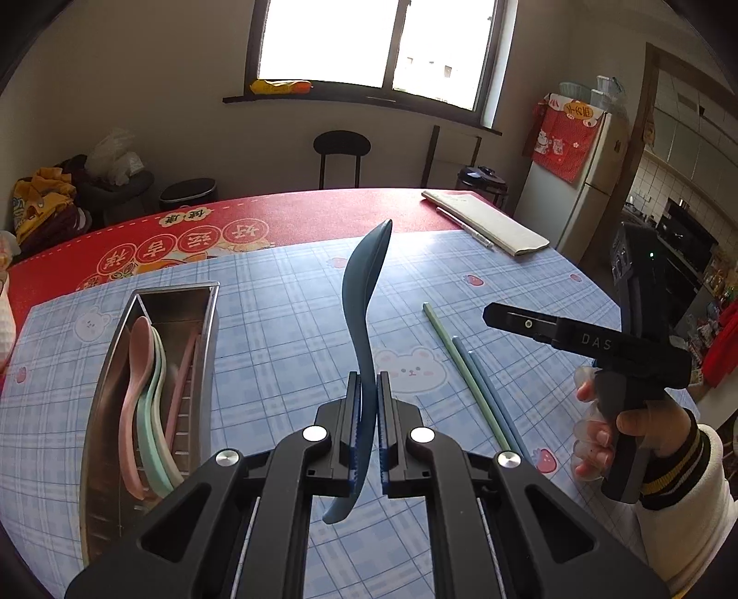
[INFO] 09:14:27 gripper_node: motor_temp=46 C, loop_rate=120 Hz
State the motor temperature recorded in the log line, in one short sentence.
The motor temperature is 46 C.
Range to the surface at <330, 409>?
9.2 cm
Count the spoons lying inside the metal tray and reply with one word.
Three
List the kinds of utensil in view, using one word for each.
Spoons, chopsticks
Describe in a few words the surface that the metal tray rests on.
A blue checked tablecloth
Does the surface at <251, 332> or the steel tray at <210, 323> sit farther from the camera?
the surface at <251, 332>
